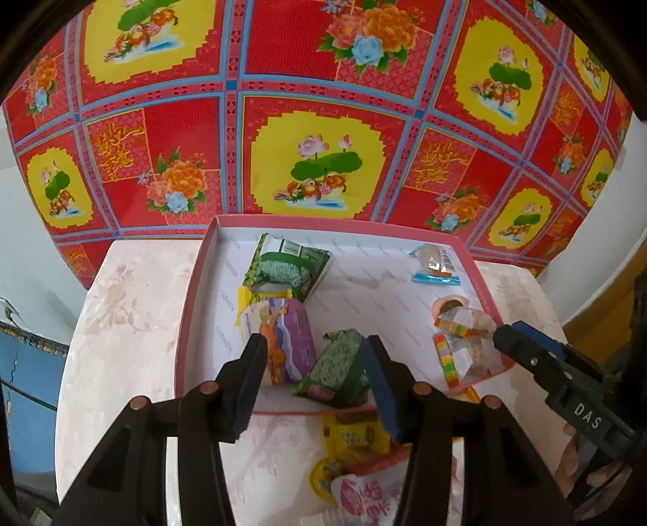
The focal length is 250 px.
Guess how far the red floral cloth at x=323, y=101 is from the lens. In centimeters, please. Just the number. 15.2
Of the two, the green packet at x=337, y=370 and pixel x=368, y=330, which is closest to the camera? green packet at x=337, y=370
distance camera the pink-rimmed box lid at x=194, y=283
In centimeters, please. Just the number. 17.7
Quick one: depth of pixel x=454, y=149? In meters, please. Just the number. 0.184
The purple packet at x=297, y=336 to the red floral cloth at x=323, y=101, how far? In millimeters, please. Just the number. 173
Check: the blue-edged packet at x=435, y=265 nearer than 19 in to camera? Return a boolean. True
